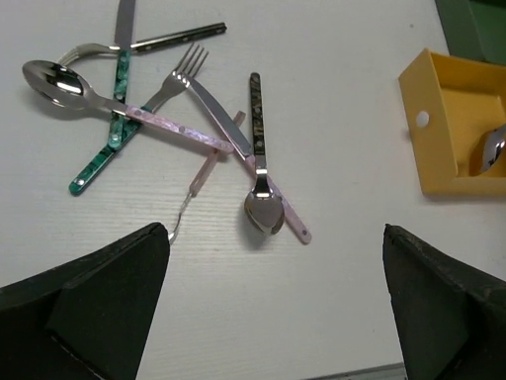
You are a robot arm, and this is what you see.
* **lens-to-knife at column 123, row 40 distance:** 43.1 centimeters
* **the slim steel spoon at column 54, row 81 L/R of the jaws:** left
* **the fork at column 193, row 59 horizontal offset from tool tip:** 11.1 centimeters left
* **remaining end effector advance to the fork at column 193, row 59:** 33.0 centimeters
